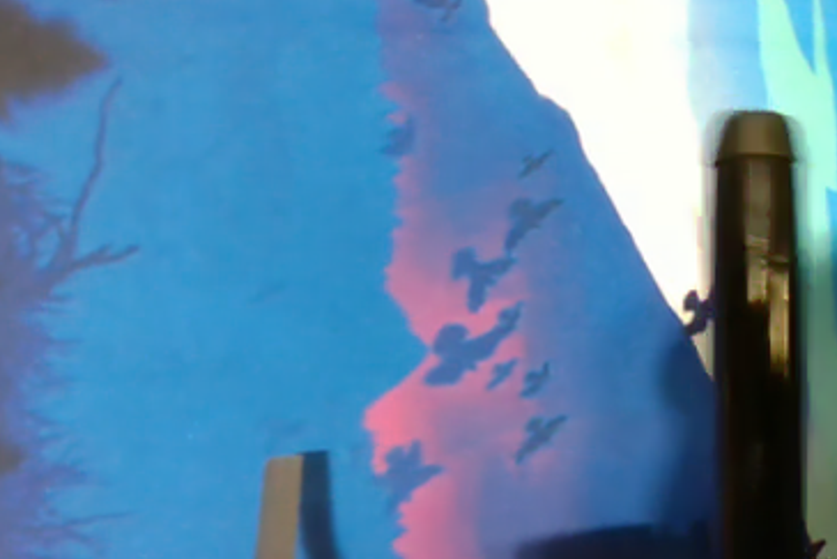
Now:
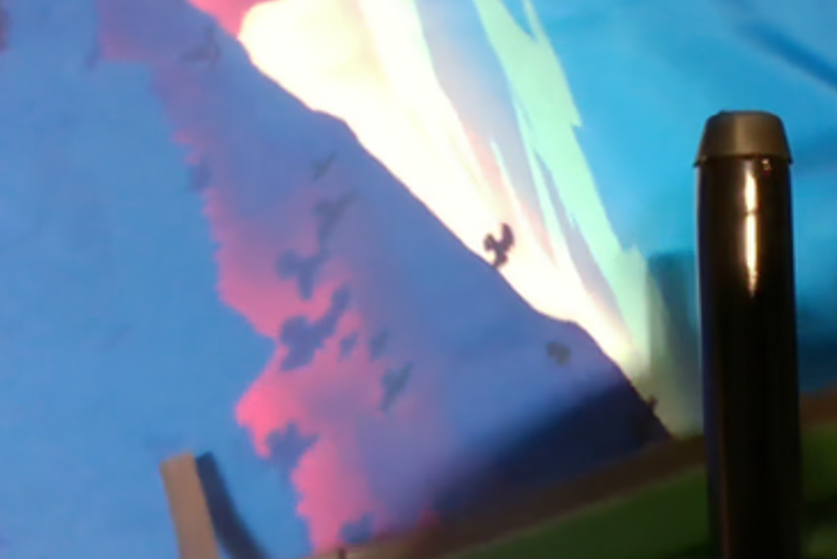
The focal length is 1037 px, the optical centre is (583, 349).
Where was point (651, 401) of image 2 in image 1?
[818, 535]
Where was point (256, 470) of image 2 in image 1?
[366, 485]
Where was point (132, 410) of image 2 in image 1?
[257, 380]
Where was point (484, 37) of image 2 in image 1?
[758, 56]
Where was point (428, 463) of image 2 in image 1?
[548, 530]
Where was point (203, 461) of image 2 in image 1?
[314, 461]
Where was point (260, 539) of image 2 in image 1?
out of view
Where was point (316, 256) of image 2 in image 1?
[496, 264]
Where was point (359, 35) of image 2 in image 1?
[618, 20]
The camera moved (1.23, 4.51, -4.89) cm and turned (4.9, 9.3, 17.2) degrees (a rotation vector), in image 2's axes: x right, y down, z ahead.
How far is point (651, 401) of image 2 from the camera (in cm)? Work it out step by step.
Match in image 1: (818, 535)
Lens distortion: small
Corrected for the turn = (818, 535) rotated by (-4.9, -9.3, -17.2) degrees = (707, 568)
Disparity in y = 568 − 401 = 167 px
Pixels from centre = 568 − 349 = 219 px
Depth = (focal length × move down − pixels from centre × move ahead) ÷ disparity = (1037 × 4.51 − 219 × (-4.89)) ÷ 167 = (4676.87 − (-1070.91)) ÷ 167 = 5747.78 ÷ 167 = 34.4 cm
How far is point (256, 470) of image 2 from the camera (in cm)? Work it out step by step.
Match in image 1: (366, 485)
Lens distortion: small
Corrected for the turn = (366, 485) rotated by (-4.9, -9.3, -17.2) degrees = (247, 672)
Disparity in y = 672 − 470 = 202 px
Pixels from centre = 672 − 349 = 323 px
Depth = (focal length × move down − pixels from centre × move ahead) ÷ disparity = (1037 × 4.51 − 323 × (-4.89)) ÷ 202 = (4676.87 − (-1579.47)) ÷ 202 = 6256.34 ÷ 202 = 31.0 cm
